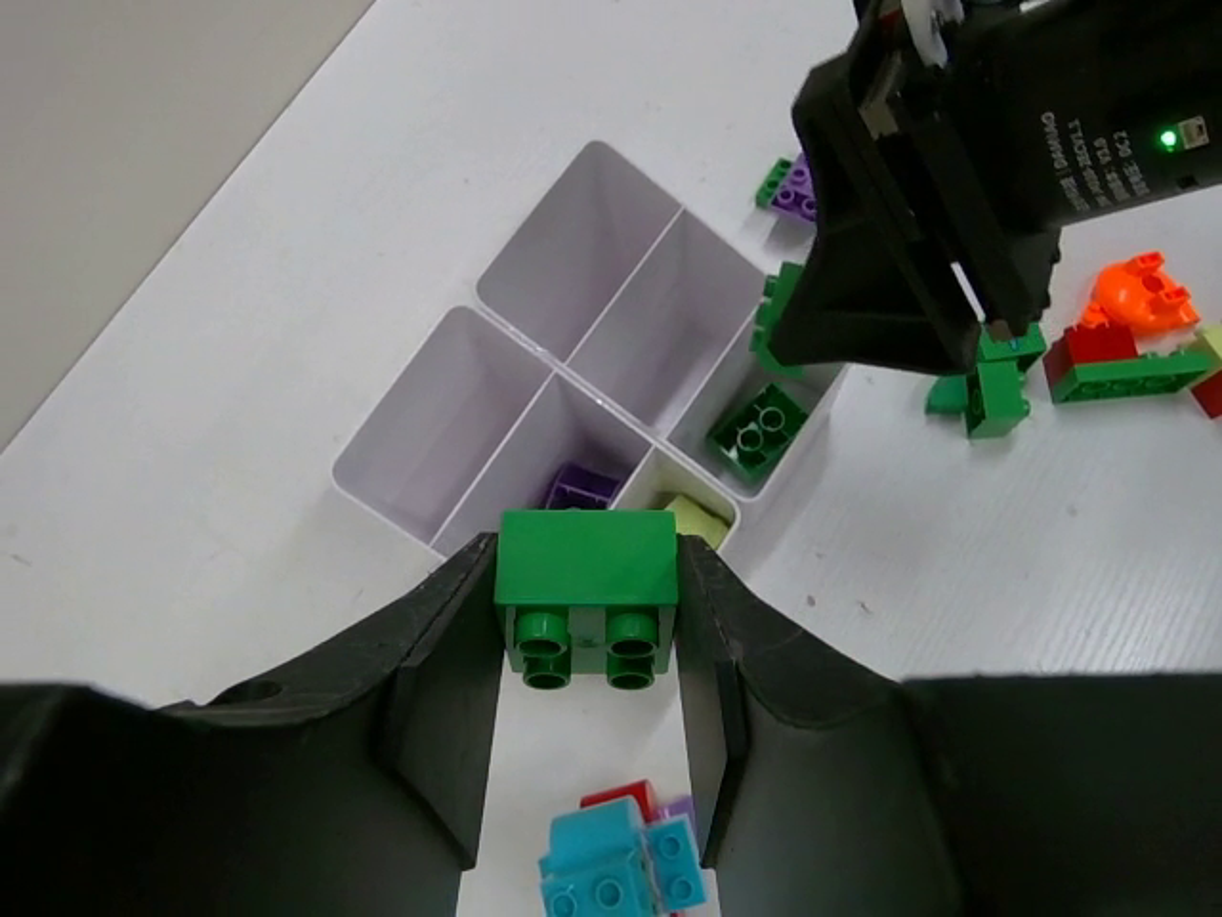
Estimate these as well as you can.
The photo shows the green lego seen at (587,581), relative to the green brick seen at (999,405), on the left.
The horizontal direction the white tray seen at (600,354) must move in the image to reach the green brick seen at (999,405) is right.
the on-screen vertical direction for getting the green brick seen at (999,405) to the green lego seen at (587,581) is down
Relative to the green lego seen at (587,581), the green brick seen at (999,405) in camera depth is farther.
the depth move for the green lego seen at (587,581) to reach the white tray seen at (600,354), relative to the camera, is farther
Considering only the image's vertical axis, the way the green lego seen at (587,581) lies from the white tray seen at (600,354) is down.
